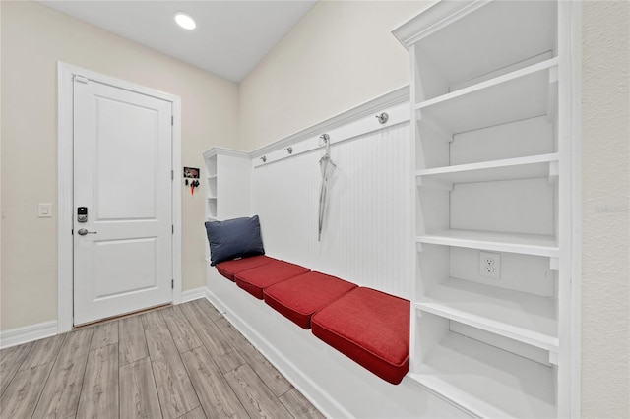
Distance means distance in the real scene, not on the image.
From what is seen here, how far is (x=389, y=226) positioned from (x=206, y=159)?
249 centimetres

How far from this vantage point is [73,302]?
212 cm

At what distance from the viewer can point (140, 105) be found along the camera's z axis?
2.46 m

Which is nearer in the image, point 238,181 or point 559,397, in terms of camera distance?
point 559,397

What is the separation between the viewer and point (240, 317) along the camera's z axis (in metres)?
2.06

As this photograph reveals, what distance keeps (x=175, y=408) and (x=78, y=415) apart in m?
0.51

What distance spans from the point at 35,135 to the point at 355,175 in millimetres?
2766

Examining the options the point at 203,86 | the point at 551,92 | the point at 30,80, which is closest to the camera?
the point at 551,92

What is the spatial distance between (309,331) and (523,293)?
1.03 meters

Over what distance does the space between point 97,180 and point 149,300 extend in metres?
1.34

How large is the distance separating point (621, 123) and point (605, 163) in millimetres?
99

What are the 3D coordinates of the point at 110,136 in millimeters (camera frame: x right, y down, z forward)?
(-2059, -739, 2299)

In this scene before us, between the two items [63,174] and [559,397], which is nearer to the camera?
[559,397]

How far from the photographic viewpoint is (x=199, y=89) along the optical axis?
2.88 meters

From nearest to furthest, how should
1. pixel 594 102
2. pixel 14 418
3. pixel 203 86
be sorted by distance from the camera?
pixel 594 102 → pixel 14 418 → pixel 203 86

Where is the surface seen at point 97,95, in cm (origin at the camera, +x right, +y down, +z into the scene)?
(-213, -112, 224)

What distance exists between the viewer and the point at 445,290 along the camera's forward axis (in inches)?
40.3

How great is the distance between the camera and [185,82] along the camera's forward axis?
9.08 ft

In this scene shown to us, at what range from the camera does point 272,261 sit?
2.24 metres

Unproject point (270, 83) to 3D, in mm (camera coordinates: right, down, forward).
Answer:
(-514, -1451, 2615)

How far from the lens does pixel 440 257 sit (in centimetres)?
110

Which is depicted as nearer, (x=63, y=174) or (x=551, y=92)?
(x=551, y=92)

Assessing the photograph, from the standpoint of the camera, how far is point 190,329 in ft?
6.80
